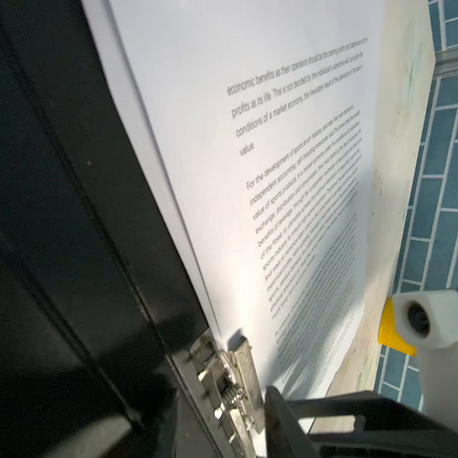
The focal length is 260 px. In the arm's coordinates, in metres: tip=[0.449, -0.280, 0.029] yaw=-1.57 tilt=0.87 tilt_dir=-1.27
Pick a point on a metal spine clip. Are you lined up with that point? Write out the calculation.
Metal spine clip: pixel (237, 377)
Going straight down, the gripper lands at: (196, 381)
Offset right in the image ~ 0.024 m
Offset up in the image ~ -0.011 m
Image right, in the arm's axes = (cos(yaw), sin(yaw)) = (cos(-1.57), sin(-1.57)) = (0.001, -1.000)
Image up, in the arm's axes = (-sin(yaw), cos(yaw)) = (1.000, 0.001)
Move = offset right * image right + offset up * image up = 0.024 * (0.001, -1.000) + (-0.011) * (1.000, 0.001) = (-0.011, -0.024) m
Goal = tip + move = (0.449, -0.280) + (-0.011, -0.024) = (0.438, -0.304) m
Length of the move = sqrt((-0.011)**2 + (-0.024)**2) = 0.026 m
Lined up (within 0.02 m)? 0.026 >= 0.02, so no
